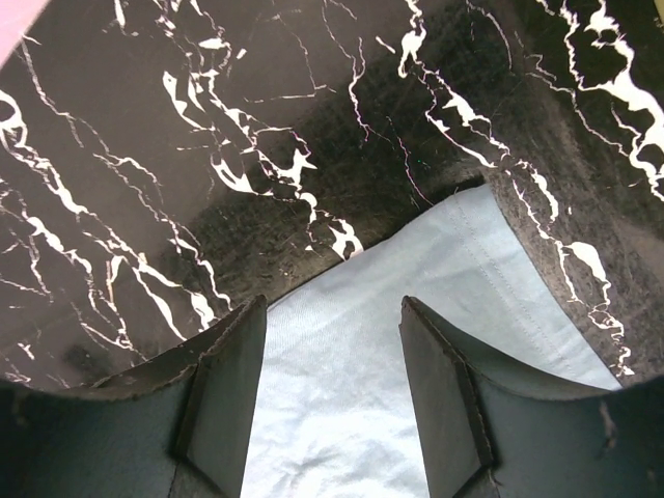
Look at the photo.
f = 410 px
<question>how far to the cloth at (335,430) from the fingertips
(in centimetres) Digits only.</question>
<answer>15.7</answer>
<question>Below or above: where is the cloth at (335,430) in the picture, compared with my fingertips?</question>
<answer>below</answer>
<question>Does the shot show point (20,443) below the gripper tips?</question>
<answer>yes</answer>
